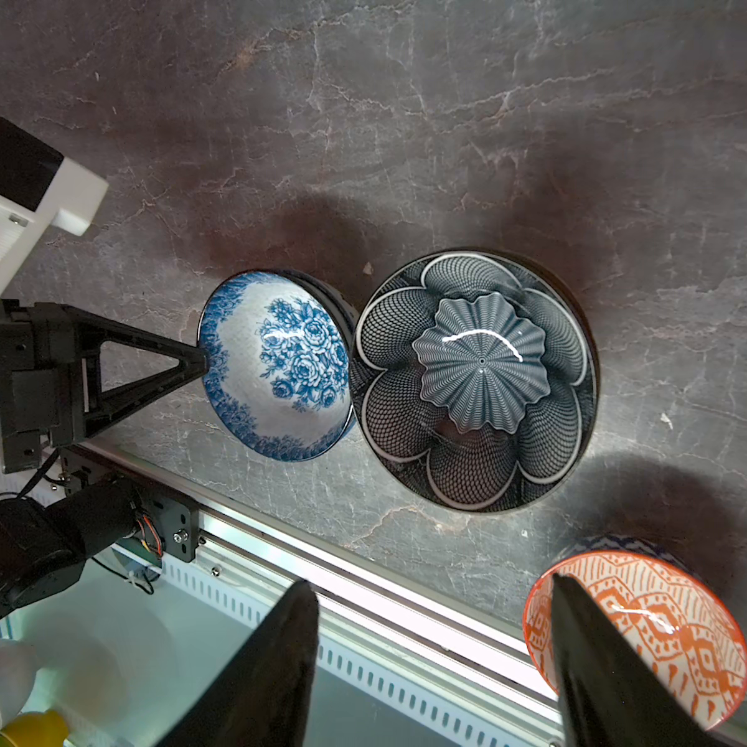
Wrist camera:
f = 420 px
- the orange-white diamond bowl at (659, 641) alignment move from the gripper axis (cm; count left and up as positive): [-15.1, -18.7]
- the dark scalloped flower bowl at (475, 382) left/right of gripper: right
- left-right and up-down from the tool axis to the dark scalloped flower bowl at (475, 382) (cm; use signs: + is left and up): [-2.5, -2.3]
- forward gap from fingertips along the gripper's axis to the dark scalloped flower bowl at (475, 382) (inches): 5.6
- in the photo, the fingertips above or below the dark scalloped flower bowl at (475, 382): below
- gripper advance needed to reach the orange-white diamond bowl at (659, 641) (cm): 11.0
